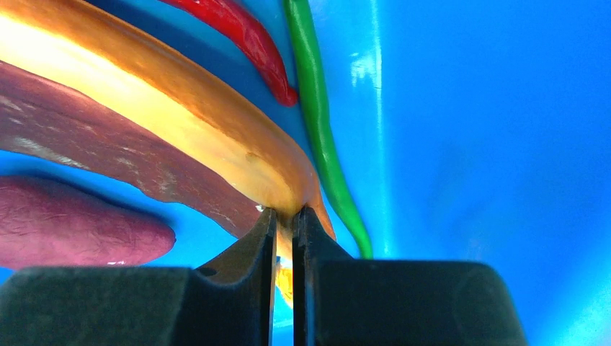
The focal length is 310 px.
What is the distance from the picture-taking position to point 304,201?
138 mm

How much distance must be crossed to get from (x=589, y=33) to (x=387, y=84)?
106 mm

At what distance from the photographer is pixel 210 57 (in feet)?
0.490

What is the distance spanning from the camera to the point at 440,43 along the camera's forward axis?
0.157 m

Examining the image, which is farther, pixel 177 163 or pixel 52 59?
pixel 177 163

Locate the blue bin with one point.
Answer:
(468, 144)

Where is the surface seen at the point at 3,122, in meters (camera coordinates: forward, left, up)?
(0.128, 0.125, 0.022)

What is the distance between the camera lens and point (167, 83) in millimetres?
113

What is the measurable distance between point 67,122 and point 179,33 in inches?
2.47

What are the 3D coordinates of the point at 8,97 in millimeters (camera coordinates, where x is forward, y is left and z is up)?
(124, 119, 31)

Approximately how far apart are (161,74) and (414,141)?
0.466 feet

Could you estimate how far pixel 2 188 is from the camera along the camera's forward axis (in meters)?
0.154

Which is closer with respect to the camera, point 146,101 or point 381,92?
point 146,101

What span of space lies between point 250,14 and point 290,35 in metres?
0.020

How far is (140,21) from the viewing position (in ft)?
0.452

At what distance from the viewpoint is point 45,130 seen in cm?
13.4

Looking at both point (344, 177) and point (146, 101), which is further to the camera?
point (344, 177)

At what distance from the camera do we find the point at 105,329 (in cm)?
2.9

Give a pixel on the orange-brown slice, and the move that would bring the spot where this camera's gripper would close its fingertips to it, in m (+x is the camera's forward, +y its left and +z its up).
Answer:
(180, 119), offset (-0.031, 0.039, 0.039)
